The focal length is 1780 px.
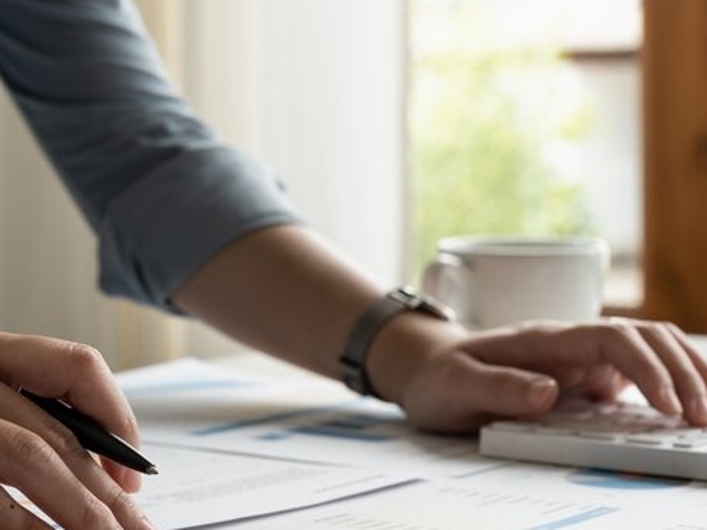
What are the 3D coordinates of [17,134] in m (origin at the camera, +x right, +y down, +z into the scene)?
(-0.45, -0.18, 2.36)

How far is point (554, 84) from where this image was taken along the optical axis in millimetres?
2543

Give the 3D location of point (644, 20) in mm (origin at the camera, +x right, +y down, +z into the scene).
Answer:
(353, -297, 2221)

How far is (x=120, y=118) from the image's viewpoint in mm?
1317

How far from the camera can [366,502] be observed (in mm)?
822

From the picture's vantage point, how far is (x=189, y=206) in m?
1.25

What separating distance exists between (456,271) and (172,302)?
0.68ft

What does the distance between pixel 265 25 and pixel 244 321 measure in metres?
1.06

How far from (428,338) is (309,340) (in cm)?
11

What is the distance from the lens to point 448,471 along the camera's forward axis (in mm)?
908

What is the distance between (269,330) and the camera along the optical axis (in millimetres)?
1198

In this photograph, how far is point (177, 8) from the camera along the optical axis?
7.32 ft

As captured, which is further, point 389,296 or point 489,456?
point 389,296

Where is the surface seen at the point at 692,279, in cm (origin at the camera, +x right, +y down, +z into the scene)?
(41, 2, 221)

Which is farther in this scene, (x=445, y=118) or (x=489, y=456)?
(x=445, y=118)

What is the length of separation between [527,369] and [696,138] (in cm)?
121

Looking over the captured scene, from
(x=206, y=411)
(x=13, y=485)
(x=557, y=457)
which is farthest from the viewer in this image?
(x=206, y=411)

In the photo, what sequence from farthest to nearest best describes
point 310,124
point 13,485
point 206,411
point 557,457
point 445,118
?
point 445,118
point 310,124
point 206,411
point 557,457
point 13,485

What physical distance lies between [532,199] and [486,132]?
0.12 m

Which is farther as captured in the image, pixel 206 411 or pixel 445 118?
pixel 445 118

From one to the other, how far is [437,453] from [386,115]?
129cm

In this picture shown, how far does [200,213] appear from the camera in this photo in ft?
4.08

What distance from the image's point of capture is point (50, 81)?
1.36 meters
